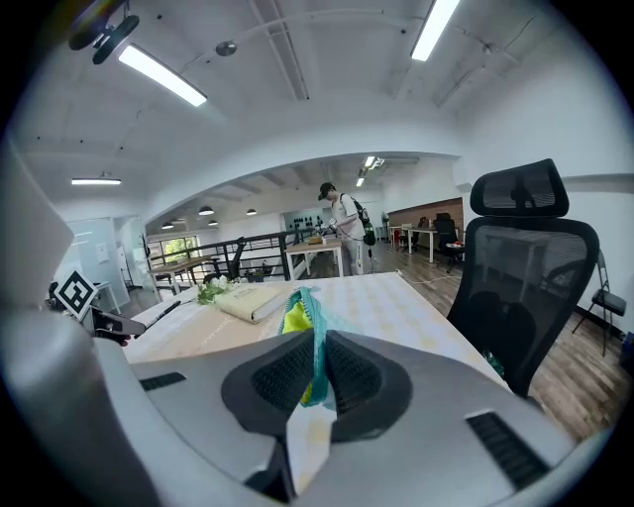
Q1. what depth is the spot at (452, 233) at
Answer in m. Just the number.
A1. 2.432

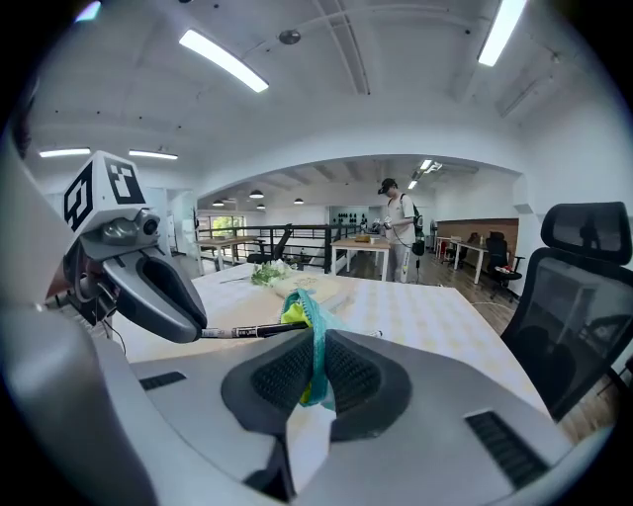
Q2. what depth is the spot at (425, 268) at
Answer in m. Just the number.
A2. 3.503

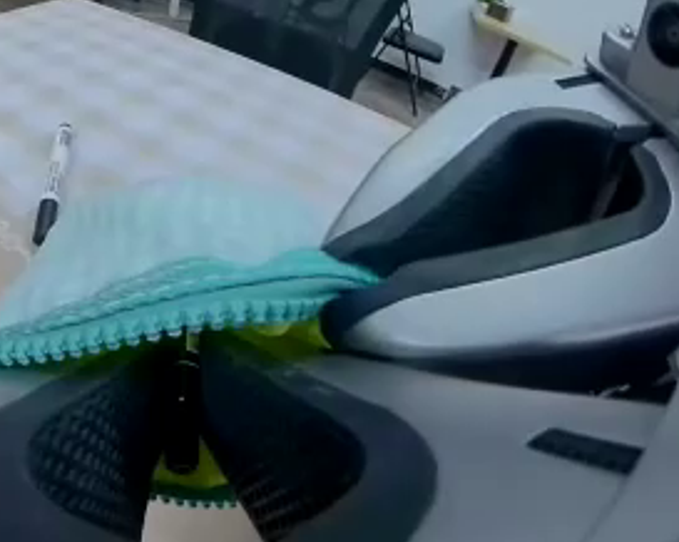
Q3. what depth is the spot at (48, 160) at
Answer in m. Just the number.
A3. 0.256

